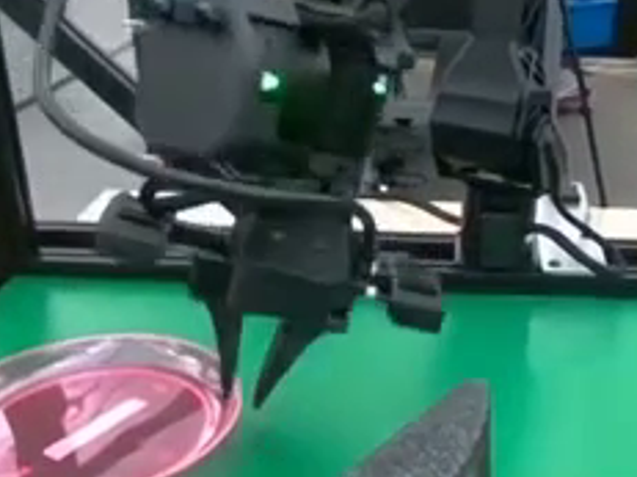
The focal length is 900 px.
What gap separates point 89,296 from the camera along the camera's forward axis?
660 millimetres

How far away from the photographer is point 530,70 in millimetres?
586

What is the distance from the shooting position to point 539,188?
2.048 feet

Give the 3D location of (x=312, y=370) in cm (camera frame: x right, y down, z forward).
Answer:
(-0.1, 8.2, 56.1)

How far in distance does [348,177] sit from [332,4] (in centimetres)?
7.8

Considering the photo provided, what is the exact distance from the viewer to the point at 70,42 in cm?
61.1

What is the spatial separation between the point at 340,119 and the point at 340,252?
0.060 m

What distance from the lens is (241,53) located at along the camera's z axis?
1.205 feet

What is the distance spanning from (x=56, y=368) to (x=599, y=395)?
0.319 meters

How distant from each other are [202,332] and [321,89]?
9.94 inches

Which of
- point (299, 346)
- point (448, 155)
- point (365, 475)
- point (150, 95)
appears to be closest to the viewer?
point (365, 475)

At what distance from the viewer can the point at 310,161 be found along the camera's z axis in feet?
1.347

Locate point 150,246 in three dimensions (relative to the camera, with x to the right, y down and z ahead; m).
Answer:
(-0.076, 0.004, 0.450)

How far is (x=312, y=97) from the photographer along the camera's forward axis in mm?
400

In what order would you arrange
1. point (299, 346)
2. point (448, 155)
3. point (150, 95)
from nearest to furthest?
point (150, 95), point (299, 346), point (448, 155)

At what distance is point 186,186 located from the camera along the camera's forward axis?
39.7cm

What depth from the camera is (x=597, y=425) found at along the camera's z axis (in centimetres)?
48.9

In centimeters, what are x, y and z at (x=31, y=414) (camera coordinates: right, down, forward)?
(-15.1, 9.6, 52.3)

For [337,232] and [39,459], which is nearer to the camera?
[337,232]

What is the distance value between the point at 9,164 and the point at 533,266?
0.369 metres

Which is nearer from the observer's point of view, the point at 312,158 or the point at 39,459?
the point at 312,158

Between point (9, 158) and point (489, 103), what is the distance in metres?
0.328
